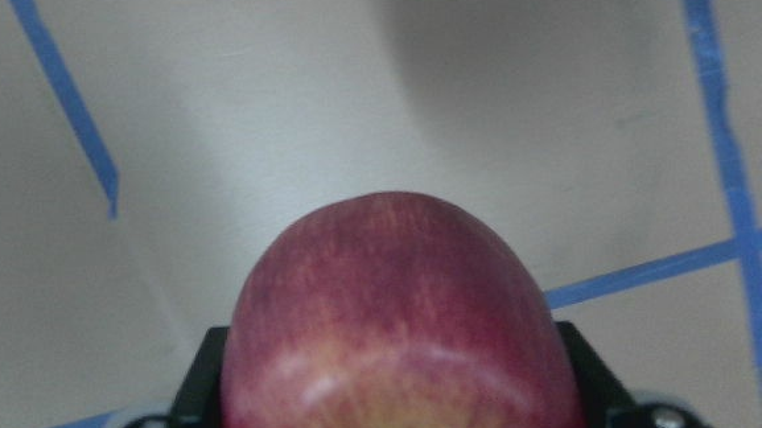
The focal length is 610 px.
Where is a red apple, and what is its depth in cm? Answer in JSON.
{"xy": [390, 322], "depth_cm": 10.4}
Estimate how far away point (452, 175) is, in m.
0.253
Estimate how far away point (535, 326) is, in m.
0.112
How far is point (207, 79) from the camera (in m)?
0.249
